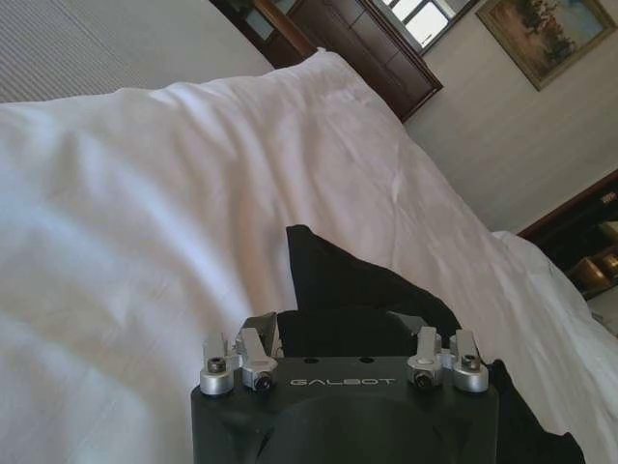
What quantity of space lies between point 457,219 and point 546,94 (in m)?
2.829

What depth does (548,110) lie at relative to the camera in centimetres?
310.7

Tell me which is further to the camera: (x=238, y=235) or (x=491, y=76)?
(x=491, y=76)

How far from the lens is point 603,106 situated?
302.5 centimetres

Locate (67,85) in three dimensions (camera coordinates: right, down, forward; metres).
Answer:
(-0.327, -0.203, 0.506)

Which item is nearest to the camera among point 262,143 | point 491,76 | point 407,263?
point 262,143

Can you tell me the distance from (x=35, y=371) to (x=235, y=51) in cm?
120.5

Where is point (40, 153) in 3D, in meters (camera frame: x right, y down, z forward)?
(-0.137, -0.042, 0.191)

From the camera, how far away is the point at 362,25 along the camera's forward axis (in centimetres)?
268.9

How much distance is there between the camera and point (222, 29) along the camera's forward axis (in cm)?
122.4

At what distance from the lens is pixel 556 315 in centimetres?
118.8

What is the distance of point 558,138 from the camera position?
3179 mm

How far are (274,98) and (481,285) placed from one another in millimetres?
500

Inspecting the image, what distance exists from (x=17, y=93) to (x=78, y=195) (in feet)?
1.171

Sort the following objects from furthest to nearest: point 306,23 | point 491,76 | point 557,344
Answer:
point 491,76, point 306,23, point 557,344

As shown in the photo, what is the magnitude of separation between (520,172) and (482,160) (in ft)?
1.158

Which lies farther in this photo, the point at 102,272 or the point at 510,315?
the point at 510,315

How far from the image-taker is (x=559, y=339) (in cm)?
92.0

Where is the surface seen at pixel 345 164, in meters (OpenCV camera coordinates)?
(0.051, -0.107, 0.565)

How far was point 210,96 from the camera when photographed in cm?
39.3

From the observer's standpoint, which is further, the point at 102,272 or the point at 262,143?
the point at 262,143

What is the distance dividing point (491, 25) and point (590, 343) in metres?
2.757

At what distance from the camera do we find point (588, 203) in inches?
127.44
